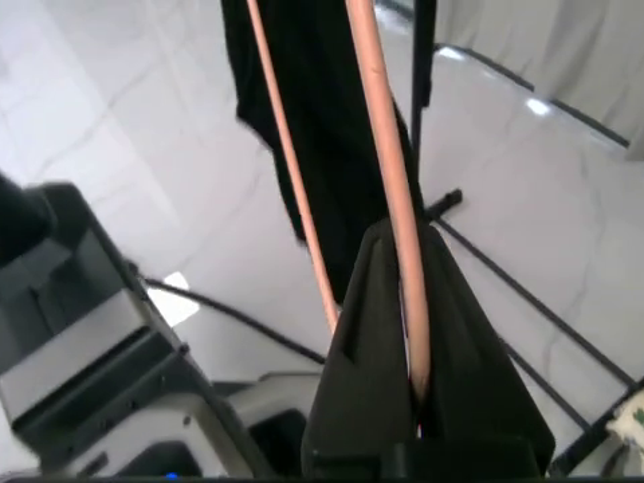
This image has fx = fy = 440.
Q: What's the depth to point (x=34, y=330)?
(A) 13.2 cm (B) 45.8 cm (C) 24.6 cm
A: B
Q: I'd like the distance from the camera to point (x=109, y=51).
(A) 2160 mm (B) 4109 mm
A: A
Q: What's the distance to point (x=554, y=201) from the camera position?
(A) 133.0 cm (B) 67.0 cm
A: A
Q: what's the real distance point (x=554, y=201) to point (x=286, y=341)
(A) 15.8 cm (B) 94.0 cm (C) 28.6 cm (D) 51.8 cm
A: B
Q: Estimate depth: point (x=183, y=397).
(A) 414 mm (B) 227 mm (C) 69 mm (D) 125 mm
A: A
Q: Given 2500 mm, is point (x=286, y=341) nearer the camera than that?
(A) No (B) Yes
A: B
